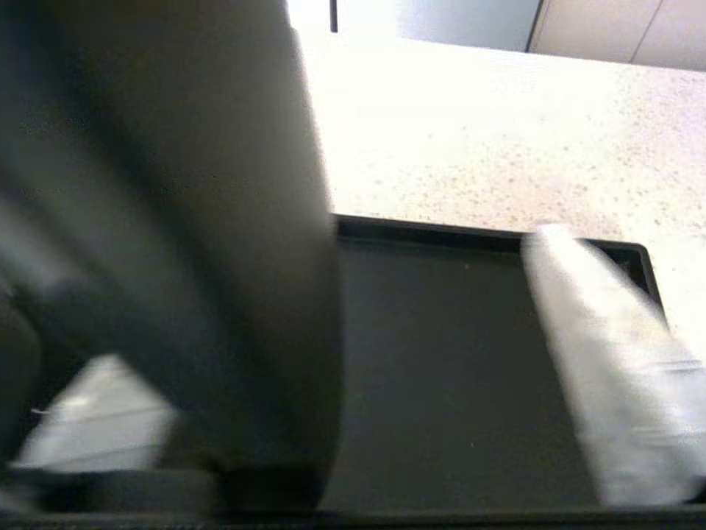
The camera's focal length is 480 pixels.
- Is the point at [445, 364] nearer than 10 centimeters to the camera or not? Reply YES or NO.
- NO.
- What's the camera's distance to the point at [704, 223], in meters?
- 0.268 meters.
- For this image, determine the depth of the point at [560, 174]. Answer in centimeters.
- 28.8 centimeters.
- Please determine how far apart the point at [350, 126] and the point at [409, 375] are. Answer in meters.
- 0.174 meters.
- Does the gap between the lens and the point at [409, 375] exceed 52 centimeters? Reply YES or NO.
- NO.
